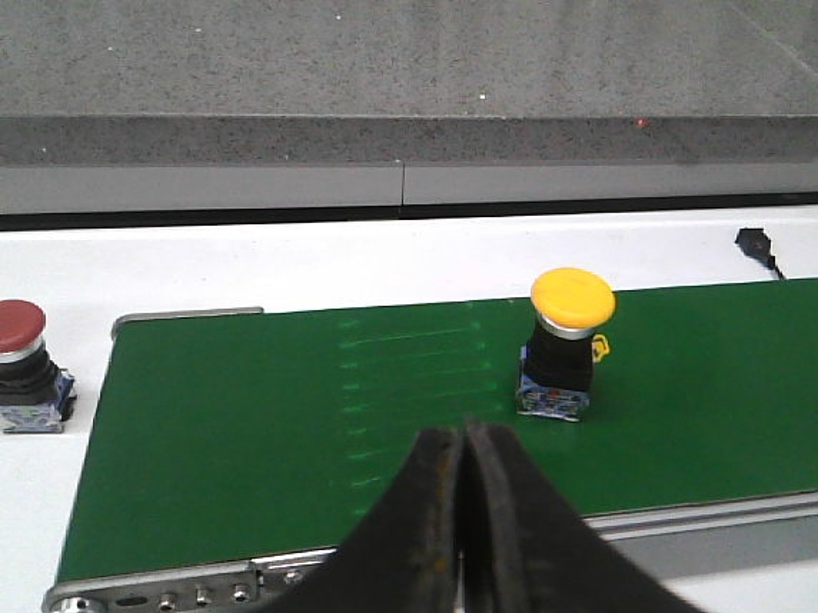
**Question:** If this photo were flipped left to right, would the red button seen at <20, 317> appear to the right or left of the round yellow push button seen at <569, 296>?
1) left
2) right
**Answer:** 2

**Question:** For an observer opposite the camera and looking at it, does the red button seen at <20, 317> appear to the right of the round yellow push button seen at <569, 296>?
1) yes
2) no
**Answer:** 1

